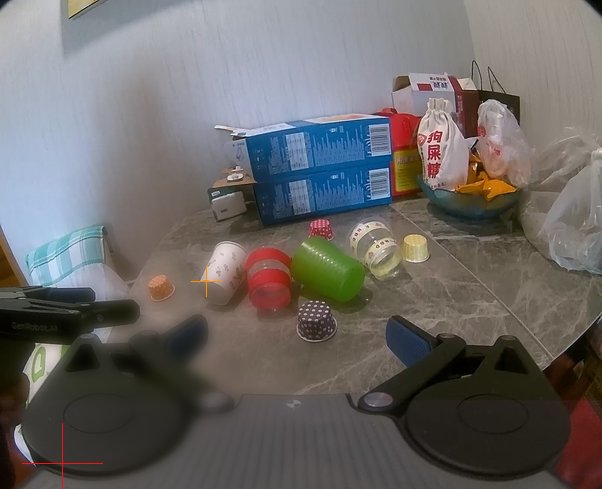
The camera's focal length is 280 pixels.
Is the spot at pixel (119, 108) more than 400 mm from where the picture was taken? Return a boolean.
true

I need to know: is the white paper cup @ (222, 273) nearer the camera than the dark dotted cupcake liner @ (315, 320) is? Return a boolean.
false

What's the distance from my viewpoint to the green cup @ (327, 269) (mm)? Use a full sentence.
The green cup @ (327, 269) has a depth from the camera of 347 mm.

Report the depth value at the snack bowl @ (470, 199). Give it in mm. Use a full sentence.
The snack bowl @ (470, 199) appears at a camera distance of 428 mm.

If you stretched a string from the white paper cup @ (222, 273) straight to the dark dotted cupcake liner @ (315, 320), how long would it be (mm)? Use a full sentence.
From the white paper cup @ (222, 273) to the dark dotted cupcake liner @ (315, 320) it is 157 mm.

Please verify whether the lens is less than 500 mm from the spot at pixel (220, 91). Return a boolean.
false

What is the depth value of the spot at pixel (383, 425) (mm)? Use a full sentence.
From where the picture was taken, the spot at pixel (383, 425) is about 47 mm away.

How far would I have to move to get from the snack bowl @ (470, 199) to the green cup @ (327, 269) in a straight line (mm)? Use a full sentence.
Between the snack bowl @ (470, 199) and the green cup @ (327, 269), the distance is 308 mm.

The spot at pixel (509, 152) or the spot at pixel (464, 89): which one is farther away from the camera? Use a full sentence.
Of the spot at pixel (509, 152) and the spot at pixel (464, 89), the one with the larger depth is the spot at pixel (464, 89).

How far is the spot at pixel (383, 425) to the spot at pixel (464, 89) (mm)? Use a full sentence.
The segment joining the spot at pixel (383, 425) and the spot at pixel (464, 89) has a length of 938 mm.

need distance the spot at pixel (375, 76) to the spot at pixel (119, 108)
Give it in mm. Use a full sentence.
The straight-line distance between the spot at pixel (375, 76) and the spot at pixel (119, 108) is 793 mm.

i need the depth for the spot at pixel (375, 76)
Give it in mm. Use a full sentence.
The distance from the camera to the spot at pixel (375, 76) is 721 mm.

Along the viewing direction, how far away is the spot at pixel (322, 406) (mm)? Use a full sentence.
From the look of it, the spot at pixel (322, 406) is 55 mm from the camera.

